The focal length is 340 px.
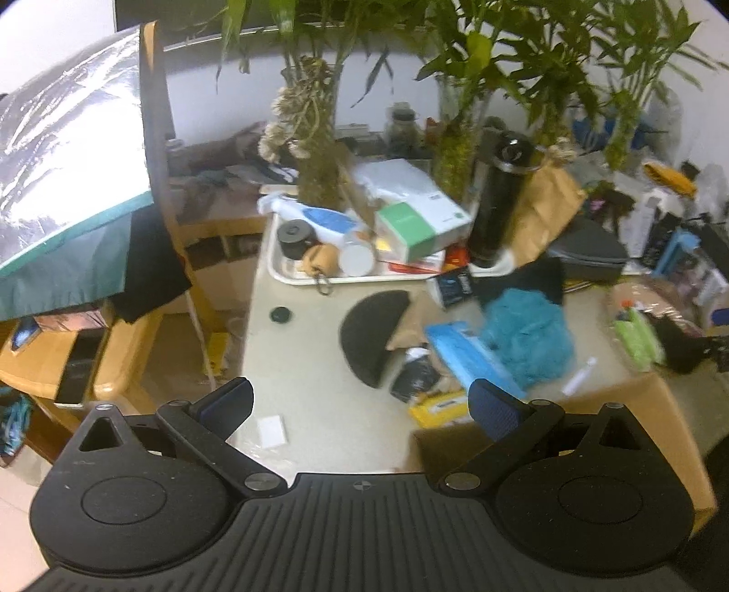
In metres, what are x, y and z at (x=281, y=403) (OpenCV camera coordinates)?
(-0.097, 0.122, 0.393)

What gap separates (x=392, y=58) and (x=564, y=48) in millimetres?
594

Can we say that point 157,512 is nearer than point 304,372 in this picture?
Yes

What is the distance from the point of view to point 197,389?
87.6 centimetres

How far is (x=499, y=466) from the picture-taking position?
6.4 centimetres

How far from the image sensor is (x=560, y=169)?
0.491 m

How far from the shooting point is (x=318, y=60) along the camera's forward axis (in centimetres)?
40.9

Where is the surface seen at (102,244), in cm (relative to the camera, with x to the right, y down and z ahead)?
(-40.7, -9.2, 41.2)

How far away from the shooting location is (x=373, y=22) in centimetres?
40.8

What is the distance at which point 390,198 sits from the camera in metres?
0.578

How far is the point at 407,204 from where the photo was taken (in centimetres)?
53.5

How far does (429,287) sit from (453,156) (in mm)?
260

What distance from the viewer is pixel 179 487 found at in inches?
2.06

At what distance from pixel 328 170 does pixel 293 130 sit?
25.6 centimetres

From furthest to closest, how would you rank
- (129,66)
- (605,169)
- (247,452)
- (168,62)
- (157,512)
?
(168,62) → (605,169) → (129,66) → (247,452) → (157,512)

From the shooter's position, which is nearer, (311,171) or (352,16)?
(352,16)

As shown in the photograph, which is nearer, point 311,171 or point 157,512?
point 157,512

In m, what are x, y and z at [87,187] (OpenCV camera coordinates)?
(-0.447, -0.189, 0.392)

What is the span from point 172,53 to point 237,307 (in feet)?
2.928

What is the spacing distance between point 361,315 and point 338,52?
413 mm

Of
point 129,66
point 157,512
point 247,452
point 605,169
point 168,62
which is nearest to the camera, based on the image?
point 157,512

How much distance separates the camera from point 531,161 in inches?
16.84

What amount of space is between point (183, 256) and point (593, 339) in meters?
0.852
